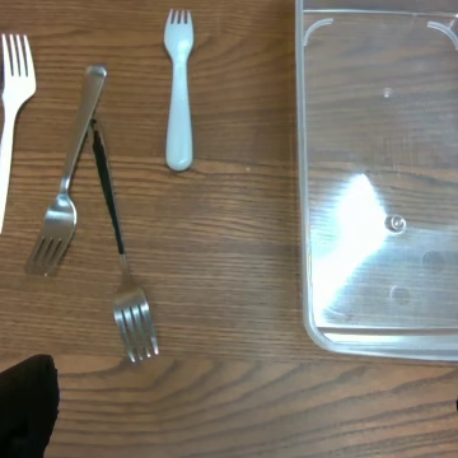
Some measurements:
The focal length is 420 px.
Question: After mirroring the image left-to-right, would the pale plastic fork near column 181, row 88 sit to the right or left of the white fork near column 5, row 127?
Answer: Left.

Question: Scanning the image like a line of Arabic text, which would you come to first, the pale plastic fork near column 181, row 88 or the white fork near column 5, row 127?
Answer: The pale plastic fork.

